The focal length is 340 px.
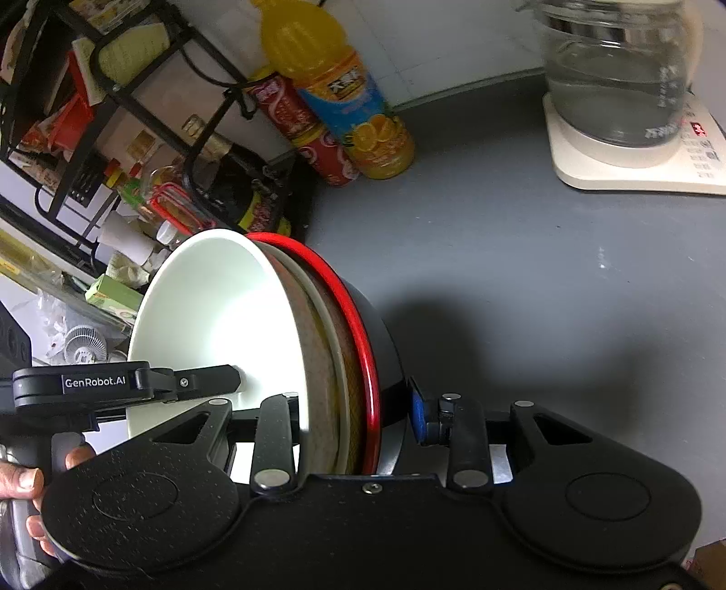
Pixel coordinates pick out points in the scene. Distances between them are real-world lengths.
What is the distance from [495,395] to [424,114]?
1.163 feet

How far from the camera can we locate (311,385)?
93 mm

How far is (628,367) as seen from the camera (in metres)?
0.20

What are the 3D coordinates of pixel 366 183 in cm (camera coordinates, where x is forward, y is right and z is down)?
(43.2, -0.5, -15.6)

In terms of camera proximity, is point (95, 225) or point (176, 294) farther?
point (95, 225)

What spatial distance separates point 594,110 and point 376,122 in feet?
0.77

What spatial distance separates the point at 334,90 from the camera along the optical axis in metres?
0.30

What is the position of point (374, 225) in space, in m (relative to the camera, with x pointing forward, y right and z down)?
(0.392, 0.005, -0.088)

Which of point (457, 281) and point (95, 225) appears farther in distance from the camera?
point (95, 225)

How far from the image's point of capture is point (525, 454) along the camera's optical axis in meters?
0.07

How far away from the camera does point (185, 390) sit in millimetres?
152

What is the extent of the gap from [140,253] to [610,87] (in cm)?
64.1

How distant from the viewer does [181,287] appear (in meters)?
0.17

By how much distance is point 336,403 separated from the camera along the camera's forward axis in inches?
4.06

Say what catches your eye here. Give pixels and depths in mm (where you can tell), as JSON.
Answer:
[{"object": "glass kettle", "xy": [613, 77]}, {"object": "white bowl", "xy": [218, 318], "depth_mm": 186}, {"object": "orange juice bottle", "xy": [345, 100], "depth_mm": 313}]

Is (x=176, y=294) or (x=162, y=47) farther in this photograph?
(x=162, y=47)

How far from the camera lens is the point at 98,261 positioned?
492 mm

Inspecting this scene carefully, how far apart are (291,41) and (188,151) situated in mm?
152
